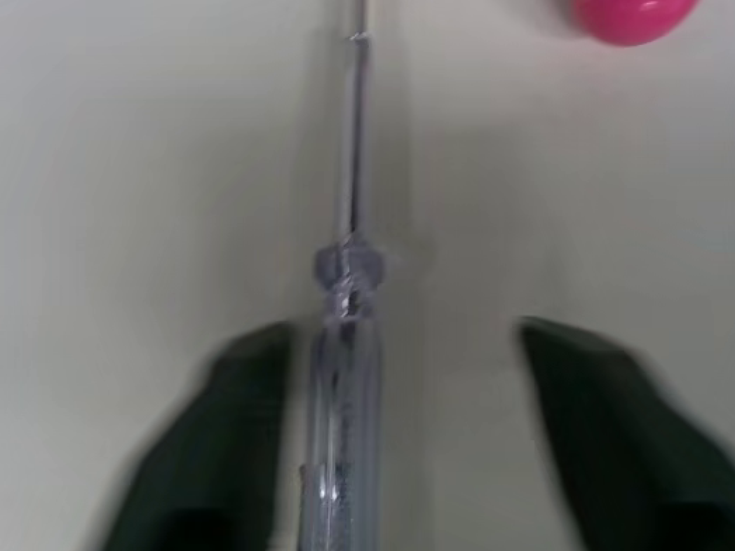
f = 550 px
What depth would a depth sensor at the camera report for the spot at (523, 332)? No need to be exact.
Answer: 0.10 metres.
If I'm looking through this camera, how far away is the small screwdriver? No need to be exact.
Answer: 0.10 metres.
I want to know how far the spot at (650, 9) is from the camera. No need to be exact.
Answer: 0.10 metres.
